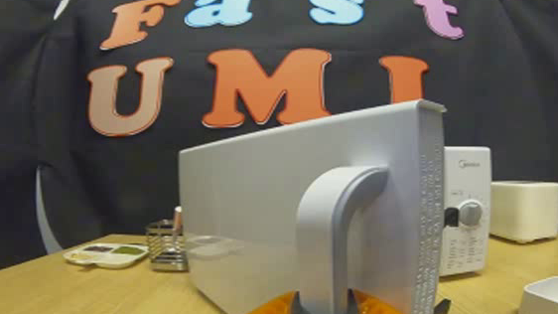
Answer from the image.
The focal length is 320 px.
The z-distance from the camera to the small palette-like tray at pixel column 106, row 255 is 566 mm.
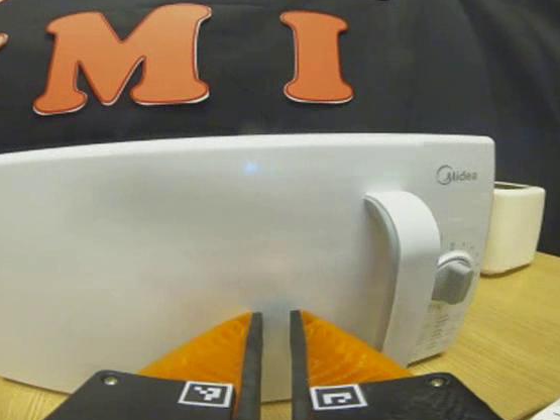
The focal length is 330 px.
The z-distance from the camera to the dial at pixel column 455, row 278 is 172 mm.
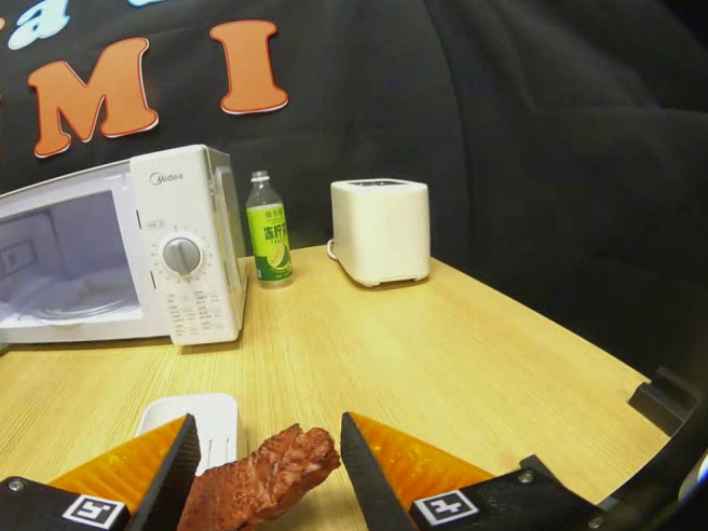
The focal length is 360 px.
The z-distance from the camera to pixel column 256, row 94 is 688 mm.
